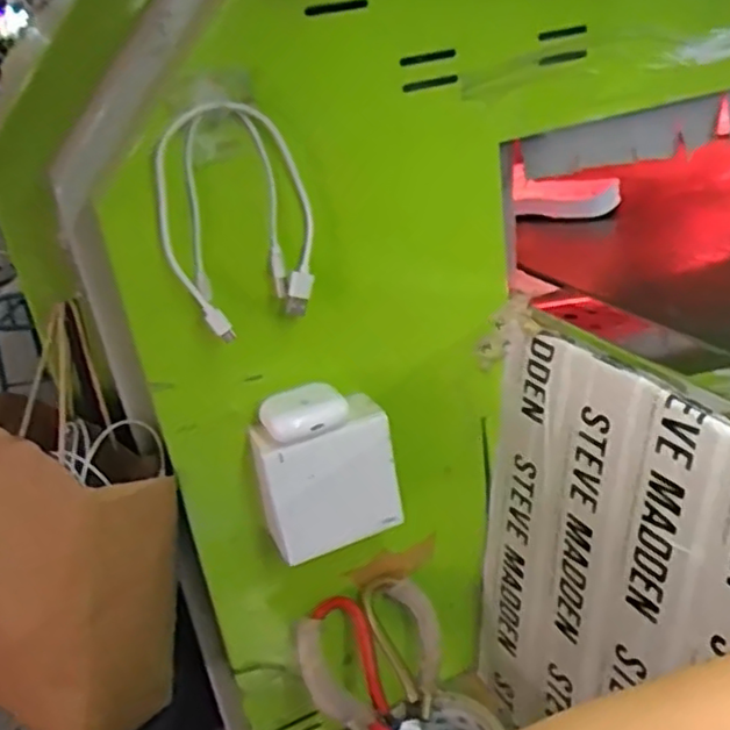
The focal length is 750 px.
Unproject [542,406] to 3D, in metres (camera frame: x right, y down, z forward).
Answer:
(0.126, 0.029, 0.534)

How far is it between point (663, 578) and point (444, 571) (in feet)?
0.72

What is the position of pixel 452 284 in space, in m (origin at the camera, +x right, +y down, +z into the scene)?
(0.063, -0.058, 0.540)

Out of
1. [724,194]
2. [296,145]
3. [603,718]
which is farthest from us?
[724,194]

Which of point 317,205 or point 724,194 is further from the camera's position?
point 724,194

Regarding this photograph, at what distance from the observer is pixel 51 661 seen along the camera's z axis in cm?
48.9

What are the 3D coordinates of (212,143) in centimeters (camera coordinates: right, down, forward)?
(-8.6, -12.4, 42.1)

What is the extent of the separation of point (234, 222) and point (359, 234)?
0.09m

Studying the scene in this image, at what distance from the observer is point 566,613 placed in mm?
539

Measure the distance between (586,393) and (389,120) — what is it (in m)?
0.22

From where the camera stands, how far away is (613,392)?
0.47 metres

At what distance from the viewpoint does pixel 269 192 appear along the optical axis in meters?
0.44

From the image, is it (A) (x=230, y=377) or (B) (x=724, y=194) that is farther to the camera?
(B) (x=724, y=194)

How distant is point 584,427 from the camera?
496 millimetres

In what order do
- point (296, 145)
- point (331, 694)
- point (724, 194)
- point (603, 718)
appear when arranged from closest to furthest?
point (603, 718) → point (296, 145) → point (331, 694) → point (724, 194)

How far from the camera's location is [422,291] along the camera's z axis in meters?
0.53

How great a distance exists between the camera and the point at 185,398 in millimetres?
473

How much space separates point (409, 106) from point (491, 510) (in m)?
0.32

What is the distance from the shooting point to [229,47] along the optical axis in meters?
0.42

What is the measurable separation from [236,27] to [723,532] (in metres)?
0.38

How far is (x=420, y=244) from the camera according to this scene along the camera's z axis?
1.703 feet

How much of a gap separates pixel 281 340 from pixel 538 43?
0.26 m

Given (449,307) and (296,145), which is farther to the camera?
(449,307)
